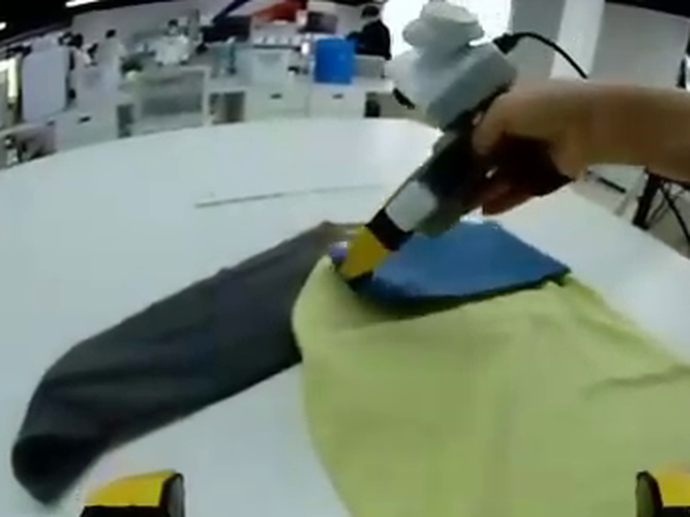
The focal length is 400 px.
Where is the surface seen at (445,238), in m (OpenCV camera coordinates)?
(0.119, -0.025, 0.466)

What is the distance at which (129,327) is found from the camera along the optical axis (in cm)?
29.6

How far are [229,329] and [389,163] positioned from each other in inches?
21.79

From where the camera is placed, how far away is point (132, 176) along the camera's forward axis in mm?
646

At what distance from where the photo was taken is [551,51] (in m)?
3.501

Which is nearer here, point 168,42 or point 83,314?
point 83,314

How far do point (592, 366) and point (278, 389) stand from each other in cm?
25.5

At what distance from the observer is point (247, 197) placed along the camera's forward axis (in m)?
0.562

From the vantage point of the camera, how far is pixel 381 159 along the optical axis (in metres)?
0.784

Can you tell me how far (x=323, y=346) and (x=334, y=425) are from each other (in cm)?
7.0

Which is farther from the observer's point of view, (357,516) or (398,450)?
(398,450)

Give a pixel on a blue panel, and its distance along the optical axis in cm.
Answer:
(459,265), 40.7 cm

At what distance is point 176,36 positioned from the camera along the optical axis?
16.410ft

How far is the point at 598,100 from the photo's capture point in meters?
0.185

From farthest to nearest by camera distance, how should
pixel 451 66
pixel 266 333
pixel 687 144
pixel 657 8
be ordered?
pixel 657 8 > pixel 266 333 > pixel 451 66 > pixel 687 144

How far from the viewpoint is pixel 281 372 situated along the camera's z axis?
0.271 metres

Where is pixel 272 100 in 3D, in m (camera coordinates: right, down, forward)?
(-0.472, -0.978, 2.335)

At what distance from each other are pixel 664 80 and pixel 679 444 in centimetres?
508.6
